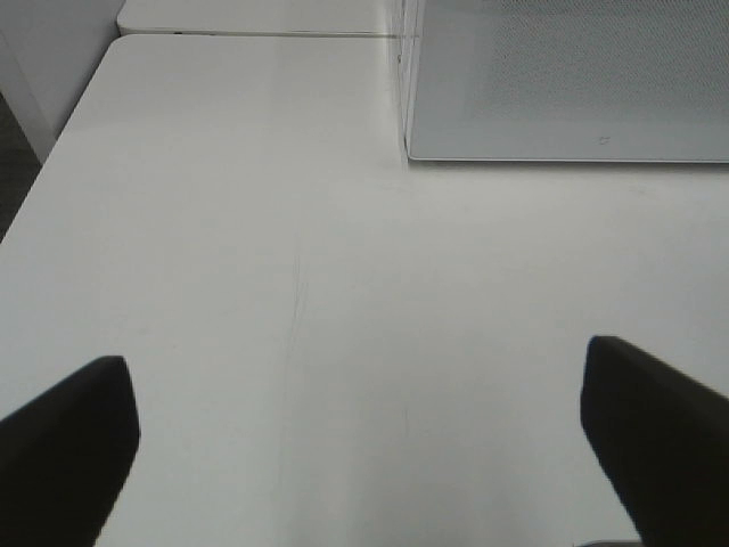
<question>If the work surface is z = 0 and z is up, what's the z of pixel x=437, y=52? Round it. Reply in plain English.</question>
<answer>Its height is 12 centimetres.</answer>
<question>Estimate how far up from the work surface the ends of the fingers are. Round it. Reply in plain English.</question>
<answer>The tips are 24 centimetres up.</answer>
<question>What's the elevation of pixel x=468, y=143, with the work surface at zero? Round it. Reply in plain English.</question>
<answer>Its height is 3 centimetres.</answer>
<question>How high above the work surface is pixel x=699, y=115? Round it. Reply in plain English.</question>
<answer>It's 6 centimetres up.</answer>
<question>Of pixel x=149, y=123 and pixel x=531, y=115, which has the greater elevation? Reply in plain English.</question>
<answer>It's pixel x=531, y=115.</answer>
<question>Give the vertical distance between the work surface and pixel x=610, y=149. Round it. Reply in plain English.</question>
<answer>Its height is 3 centimetres.</answer>
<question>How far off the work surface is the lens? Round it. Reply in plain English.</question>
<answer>The camera is at 35 centimetres.</answer>
